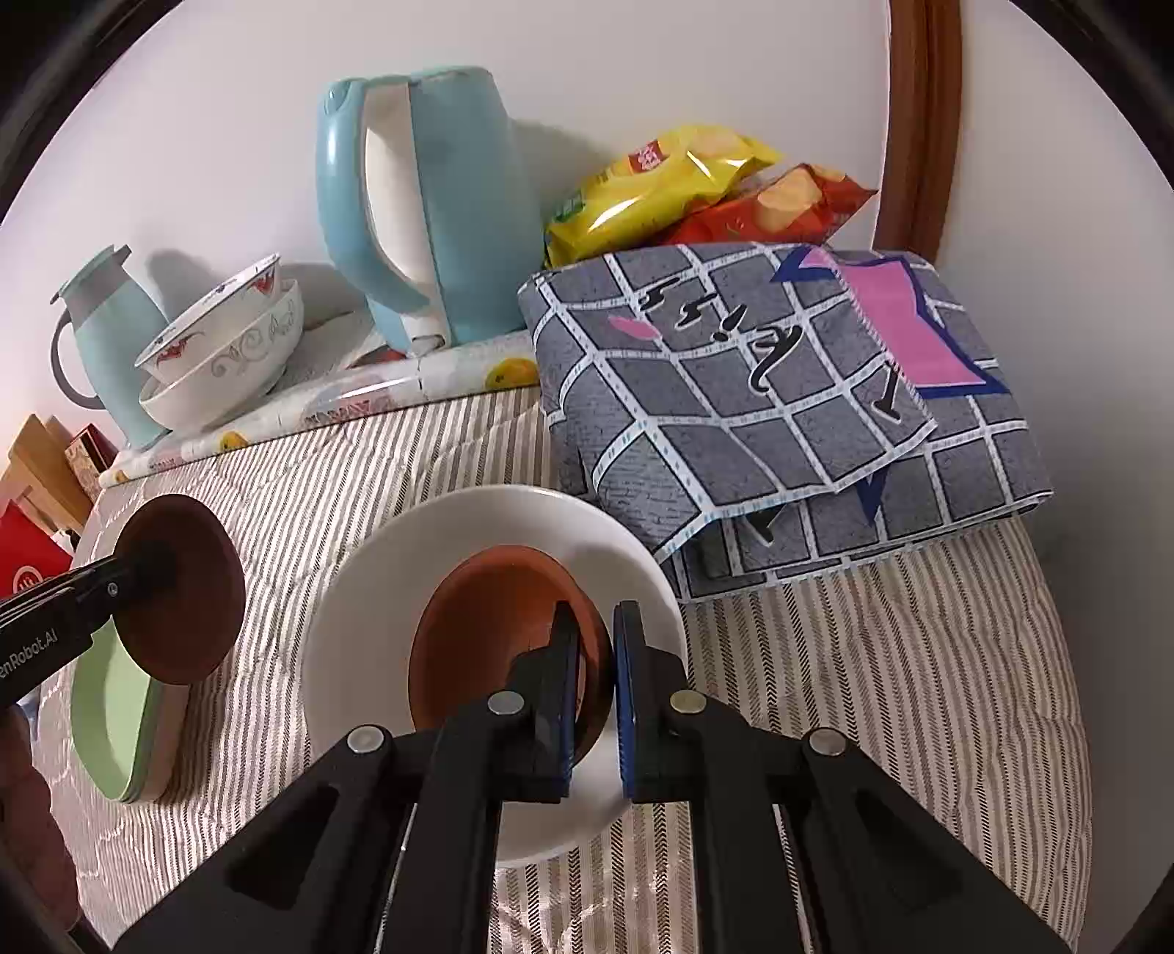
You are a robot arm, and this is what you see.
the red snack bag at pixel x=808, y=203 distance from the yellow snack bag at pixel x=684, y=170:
9.6 cm.
